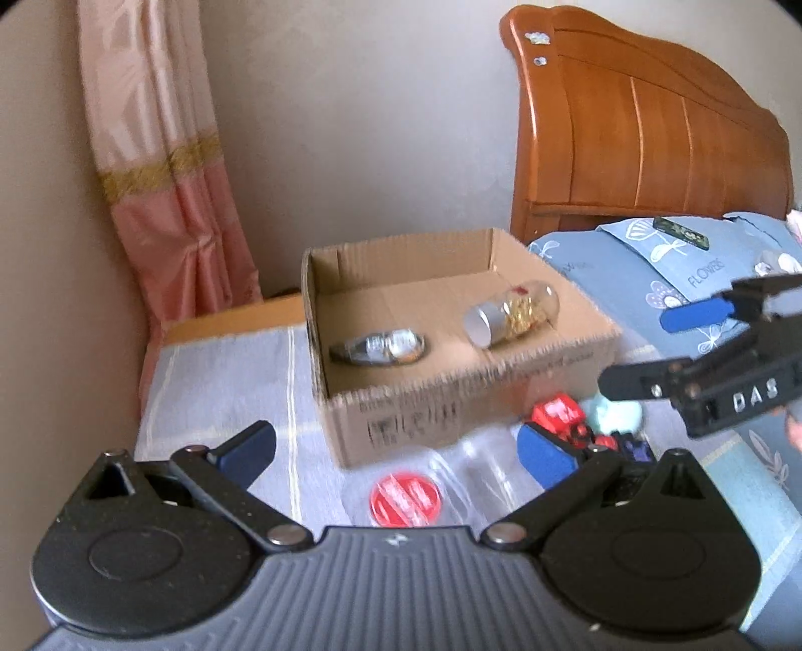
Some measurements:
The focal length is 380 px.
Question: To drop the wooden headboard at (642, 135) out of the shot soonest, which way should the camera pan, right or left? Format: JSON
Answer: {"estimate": "left"}

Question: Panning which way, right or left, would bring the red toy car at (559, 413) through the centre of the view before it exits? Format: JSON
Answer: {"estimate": "right"}

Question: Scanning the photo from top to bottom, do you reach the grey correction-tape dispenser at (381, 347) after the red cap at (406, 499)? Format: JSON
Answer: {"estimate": "no"}

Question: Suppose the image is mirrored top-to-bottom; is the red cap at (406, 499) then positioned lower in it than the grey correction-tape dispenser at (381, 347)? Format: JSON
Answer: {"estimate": "no"}

